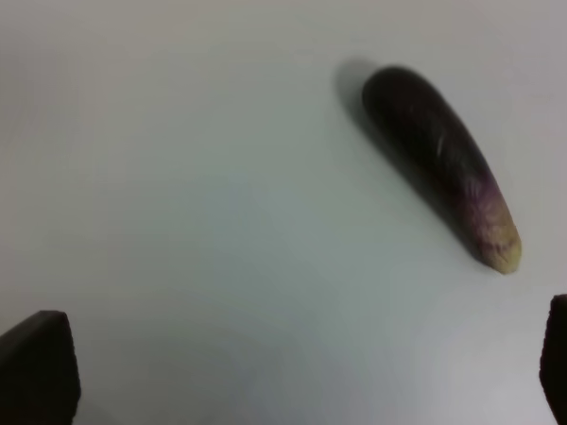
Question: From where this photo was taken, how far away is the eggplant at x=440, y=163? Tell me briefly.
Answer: About 347 mm.

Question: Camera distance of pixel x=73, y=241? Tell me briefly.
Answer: Somewhere near 354 mm.

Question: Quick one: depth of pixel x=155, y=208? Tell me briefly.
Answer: Estimated at 361 mm.

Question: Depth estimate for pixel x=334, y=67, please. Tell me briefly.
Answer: Roughly 381 mm.

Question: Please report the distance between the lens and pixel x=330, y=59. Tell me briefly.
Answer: Depth: 381 mm.

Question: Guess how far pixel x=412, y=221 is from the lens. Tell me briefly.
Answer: Maybe 381 mm.

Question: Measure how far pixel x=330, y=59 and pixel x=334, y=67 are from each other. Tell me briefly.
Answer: Looks like 6 mm.

